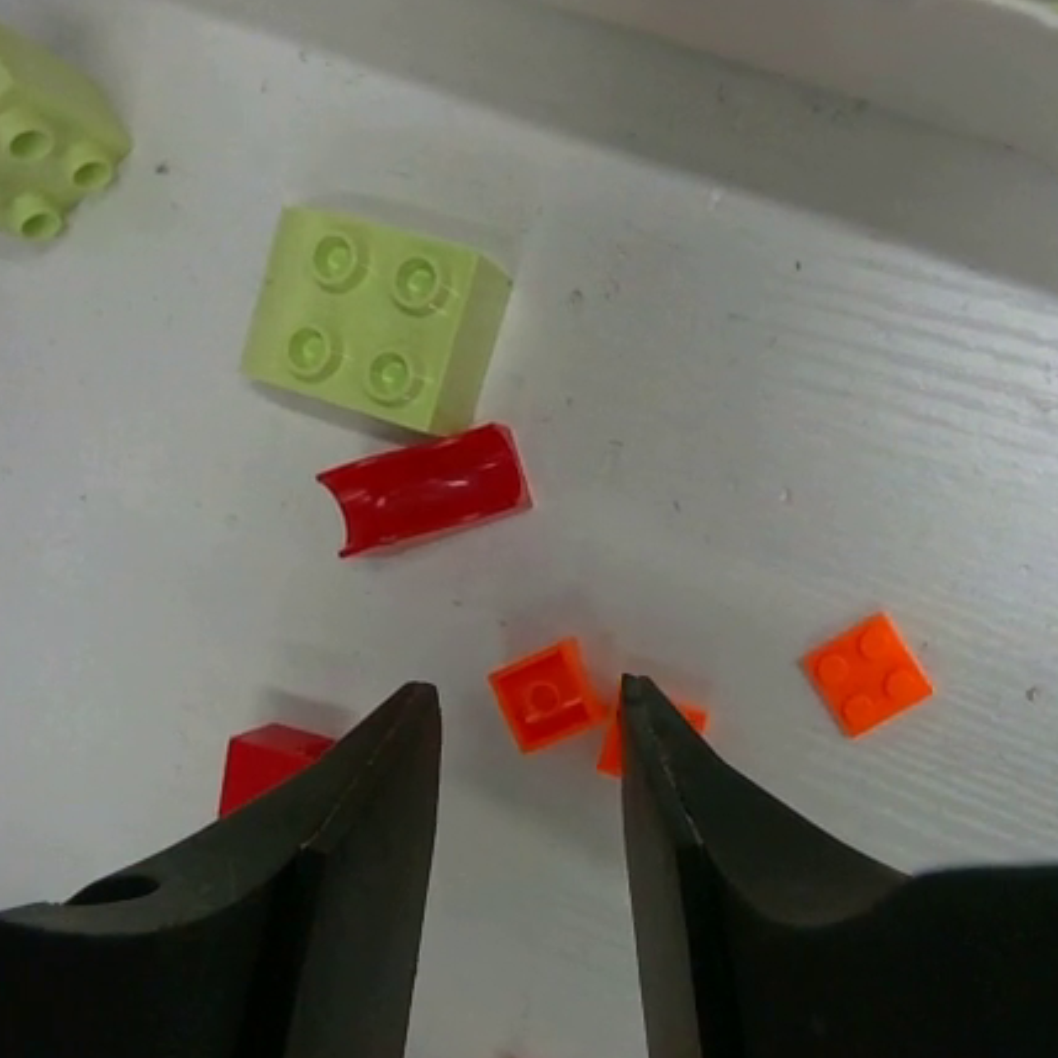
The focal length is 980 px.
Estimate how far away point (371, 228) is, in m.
0.167
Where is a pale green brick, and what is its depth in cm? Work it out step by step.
Pixel: (378, 319)
Endpoints: (263, 288), (488, 352)
Span in pixels = √((488 - 263)² + (352 - 288)²) = 234 px
Actual span ≈ 4.2 cm
Distance from the camera = focal length · actual span / span in pixels = 980 · 4.2 / 234 = 17.6 cm
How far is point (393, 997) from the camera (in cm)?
10.4
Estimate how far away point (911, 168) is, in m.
0.162
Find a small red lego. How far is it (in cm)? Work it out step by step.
Pixel: (413, 494)
Endpoints: (344, 514), (519, 462)
Span in pixels = √((519 - 344)² + (514 - 462)²) = 183 px
Actual span ≈ 3.3 cm
Distance from the camera = focal length · actual span / span in pixels = 980 · 3.3 / 183 = 17.7 cm
